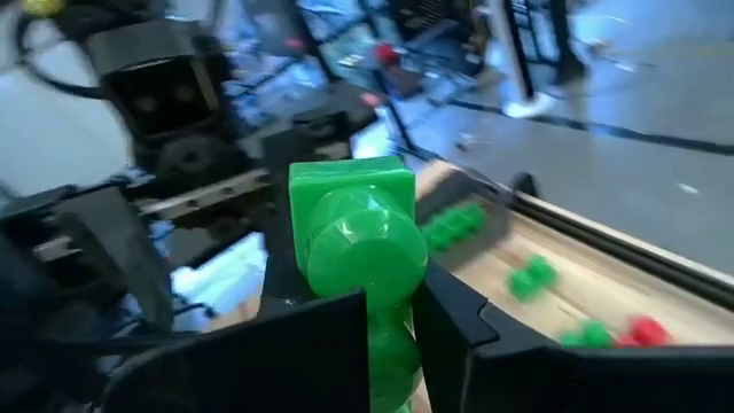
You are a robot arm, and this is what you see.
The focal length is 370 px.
Input: Let me know the depth of the point at (14, 258). Use a full sentence.
Output: The photo places the point at (14, 258) at a depth of 17.7 centimetres.
Input: How far is the point at (470, 313) from where the picture was taken? Use a full sentence.
Output: Measured from the camera, the point at (470, 313) is 7.5 centimetres away.
Input: does the camera sit more than 20 centimetres from the point at (320, 228)
(Y/N)
Output: N
Input: What distance is the point at (210, 75) from the camera at? Use a full sentence.
Output: The camera sees the point at (210, 75) at a depth of 19.4 centimetres.
Input: How far into the scene is the point at (385, 279), counting from the camera? Use a full sentence.
Output: Along the camera's viewing axis, the point at (385, 279) is 8.3 centimetres out.
